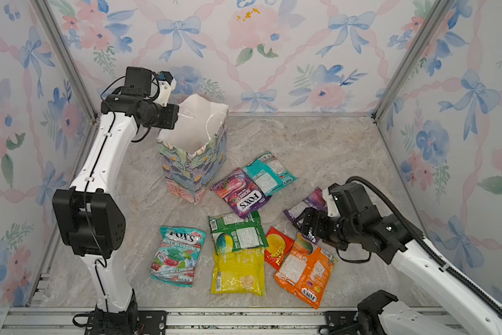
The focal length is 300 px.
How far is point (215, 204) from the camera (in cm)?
97.9
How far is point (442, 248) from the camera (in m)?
0.912
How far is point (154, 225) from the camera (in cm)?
93.2
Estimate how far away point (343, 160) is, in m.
1.094
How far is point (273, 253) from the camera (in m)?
0.864
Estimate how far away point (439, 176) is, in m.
0.928
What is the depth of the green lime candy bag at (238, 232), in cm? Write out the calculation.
Real size ≈ 16.3 cm
Opposite edges: (211, 235), (264, 228)
Size in the image = sqrt((264 - 211)^2 + (235 - 228)^2) = 53 px
Distance from the camera = focal length * real size / size in the image = 300 * 16.3 / 53 = 92.3 cm
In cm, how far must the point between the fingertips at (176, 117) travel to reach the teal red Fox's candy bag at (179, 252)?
38.6
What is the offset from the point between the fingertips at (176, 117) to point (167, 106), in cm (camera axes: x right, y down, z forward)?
-1.0, -1.8, -10.3
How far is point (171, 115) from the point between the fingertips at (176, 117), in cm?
11.0
